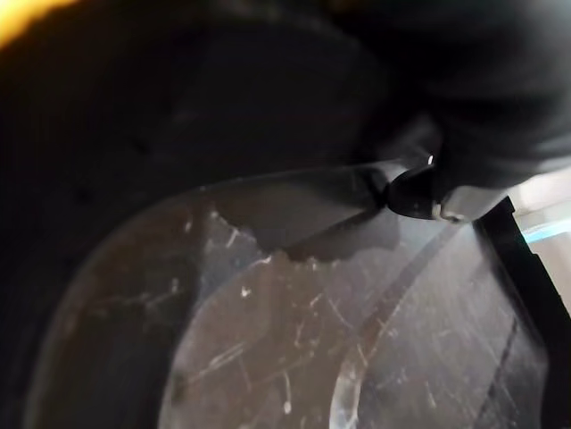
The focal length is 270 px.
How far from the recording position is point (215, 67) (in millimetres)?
70

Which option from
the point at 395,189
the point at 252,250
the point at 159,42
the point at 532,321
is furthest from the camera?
the point at 532,321

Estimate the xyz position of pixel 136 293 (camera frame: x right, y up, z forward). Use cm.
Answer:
(-3.9, -1.7, 6.7)

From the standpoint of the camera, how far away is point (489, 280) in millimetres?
170

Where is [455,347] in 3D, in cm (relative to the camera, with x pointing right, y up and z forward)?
(7.8, -6.0, 13.1)

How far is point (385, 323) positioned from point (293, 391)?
4.7 cm

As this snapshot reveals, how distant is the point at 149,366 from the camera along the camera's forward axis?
0.07 m

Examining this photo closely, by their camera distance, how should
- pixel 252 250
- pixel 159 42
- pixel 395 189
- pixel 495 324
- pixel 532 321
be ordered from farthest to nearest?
pixel 532 321 > pixel 495 324 > pixel 395 189 > pixel 252 250 > pixel 159 42

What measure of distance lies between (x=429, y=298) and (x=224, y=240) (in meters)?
0.10

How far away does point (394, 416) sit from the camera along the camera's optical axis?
0.10 metres

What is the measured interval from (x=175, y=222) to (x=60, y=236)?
25 mm

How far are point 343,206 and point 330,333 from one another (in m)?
0.05

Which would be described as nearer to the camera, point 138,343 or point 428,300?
point 138,343

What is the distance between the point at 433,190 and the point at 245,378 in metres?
0.08

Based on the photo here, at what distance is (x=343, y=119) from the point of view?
3.65 inches

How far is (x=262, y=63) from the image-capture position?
73mm

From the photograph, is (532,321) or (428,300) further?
(532,321)

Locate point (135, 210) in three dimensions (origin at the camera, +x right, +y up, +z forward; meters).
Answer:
(-0.042, 0.003, 0.070)

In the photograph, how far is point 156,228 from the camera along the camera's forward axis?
0.234 ft

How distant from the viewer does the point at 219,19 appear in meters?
0.07

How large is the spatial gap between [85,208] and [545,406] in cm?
26.3

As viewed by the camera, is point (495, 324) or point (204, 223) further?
point (495, 324)

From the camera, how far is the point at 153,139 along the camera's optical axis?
0.07m
